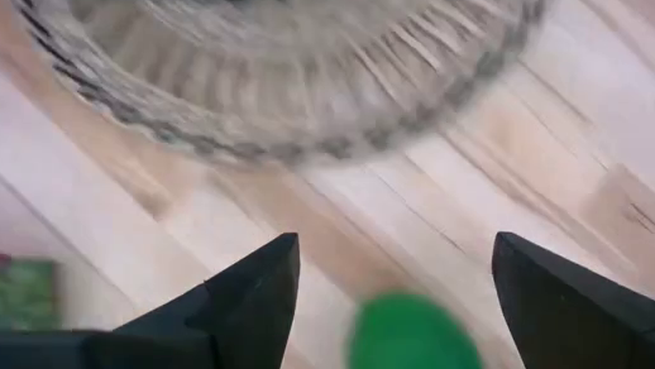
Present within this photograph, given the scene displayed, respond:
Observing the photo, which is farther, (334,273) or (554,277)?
(334,273)

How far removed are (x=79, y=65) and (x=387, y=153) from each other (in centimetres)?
20.5

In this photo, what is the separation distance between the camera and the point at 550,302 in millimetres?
77

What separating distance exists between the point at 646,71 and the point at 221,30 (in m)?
0.268

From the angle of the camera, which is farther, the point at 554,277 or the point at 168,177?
the point at 168,177

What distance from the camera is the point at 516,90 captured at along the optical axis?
0.805 feet

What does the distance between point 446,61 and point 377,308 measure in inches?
6.07

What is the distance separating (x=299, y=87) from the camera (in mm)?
256

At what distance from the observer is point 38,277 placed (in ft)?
0.779

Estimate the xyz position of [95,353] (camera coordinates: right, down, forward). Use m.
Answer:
(-0.020, 0.015, 0.038)

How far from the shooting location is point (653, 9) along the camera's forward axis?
0.797ft

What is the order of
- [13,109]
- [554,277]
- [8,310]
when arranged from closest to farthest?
1. [554,277]
2. [8,310]
3. [13,109]

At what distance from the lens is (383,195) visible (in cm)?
24.6

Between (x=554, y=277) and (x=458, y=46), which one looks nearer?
(x=554, y=277)

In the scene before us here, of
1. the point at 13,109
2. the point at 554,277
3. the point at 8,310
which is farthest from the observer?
the point at 13,109

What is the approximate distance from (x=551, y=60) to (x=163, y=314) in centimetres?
26.3

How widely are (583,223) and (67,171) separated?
1.038ft

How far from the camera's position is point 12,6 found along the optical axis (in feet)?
0.933

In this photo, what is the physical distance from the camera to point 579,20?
0.805 feet

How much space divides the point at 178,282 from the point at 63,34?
0.177 m

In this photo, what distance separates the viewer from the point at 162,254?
25.4 cm

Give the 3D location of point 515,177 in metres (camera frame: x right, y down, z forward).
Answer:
(0.113, -0.004, 0.239)

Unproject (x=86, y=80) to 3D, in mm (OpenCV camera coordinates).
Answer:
(-152, -66, 271)
